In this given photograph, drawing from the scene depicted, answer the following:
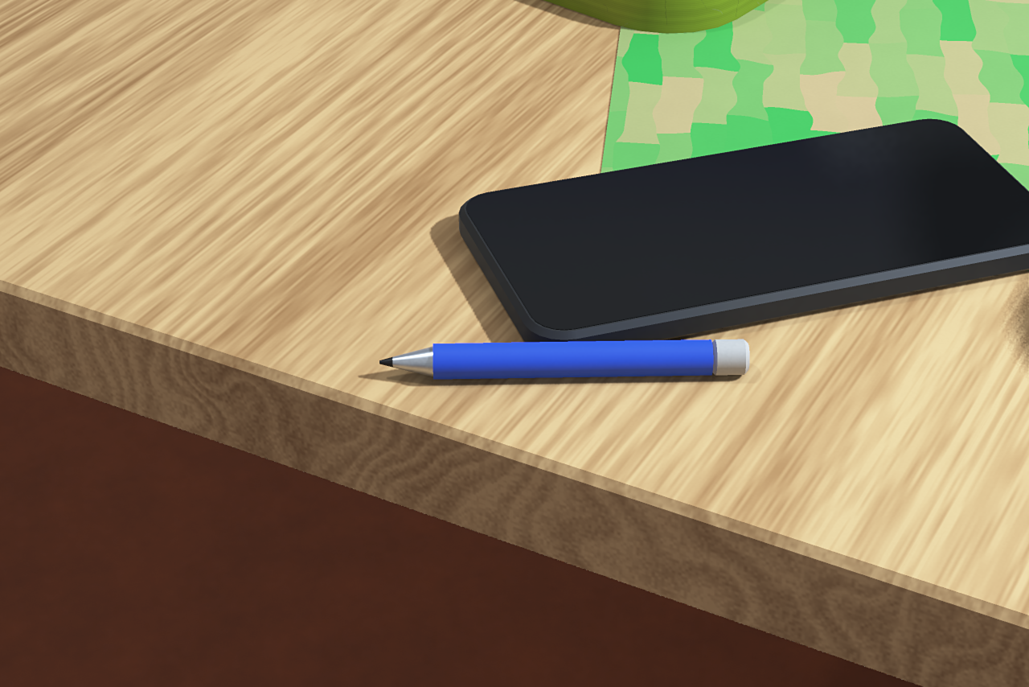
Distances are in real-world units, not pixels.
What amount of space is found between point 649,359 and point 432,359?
52 mm

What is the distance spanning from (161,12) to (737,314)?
25.2 centimetres

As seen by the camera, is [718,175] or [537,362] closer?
[537,362]

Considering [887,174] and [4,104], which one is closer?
[887,174]

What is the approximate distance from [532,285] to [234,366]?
7.7 centimetres

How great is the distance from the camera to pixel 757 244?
53.4 centimetres

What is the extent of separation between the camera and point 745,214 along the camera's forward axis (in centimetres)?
54.6

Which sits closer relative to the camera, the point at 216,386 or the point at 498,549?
the point at 216,386

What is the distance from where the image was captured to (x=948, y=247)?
20.97 inches

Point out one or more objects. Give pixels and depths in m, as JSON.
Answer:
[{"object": "pen", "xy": [576, 359], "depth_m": 0.494}]

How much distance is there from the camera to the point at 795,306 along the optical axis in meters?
0.518

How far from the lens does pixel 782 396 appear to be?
0.493 m

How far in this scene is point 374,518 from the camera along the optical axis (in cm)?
165.6

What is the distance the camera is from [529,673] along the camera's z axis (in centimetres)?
150.8

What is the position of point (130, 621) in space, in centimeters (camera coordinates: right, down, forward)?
(-29.2, 21.1, 155.4)

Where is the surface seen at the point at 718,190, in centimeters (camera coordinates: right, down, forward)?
(5.5, -4.2, 55.7)

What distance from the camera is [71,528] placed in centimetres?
164.4

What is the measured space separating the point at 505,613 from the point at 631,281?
1068 mm
